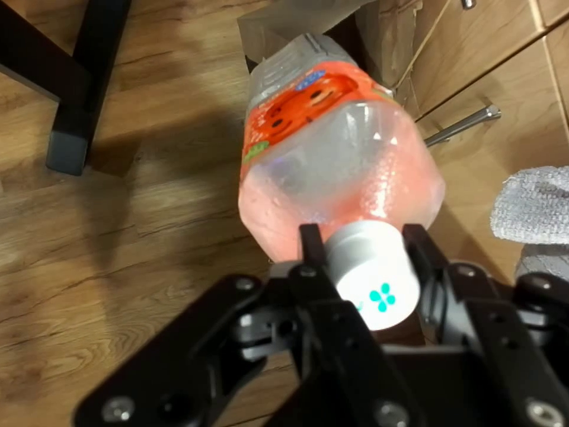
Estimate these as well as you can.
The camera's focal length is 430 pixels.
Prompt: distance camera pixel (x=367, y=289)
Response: About 14.7 centimetres.

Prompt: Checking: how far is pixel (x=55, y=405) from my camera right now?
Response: 100.5 centimetres.

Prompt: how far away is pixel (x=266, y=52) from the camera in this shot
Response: Roughly 60.0 centimetres from the viewpoint.

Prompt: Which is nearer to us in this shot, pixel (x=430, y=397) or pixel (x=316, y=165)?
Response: The nearer one is pixel (x=430, y=397).

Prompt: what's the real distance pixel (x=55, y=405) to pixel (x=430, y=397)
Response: The distance is about 115.2 centimetres.

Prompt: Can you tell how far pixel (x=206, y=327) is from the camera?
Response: Estimated at 10.2 centimetres.

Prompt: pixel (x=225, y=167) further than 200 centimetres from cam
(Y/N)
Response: N

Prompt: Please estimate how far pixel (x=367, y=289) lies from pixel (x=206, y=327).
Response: About 6.5 centimetres, straight-line.

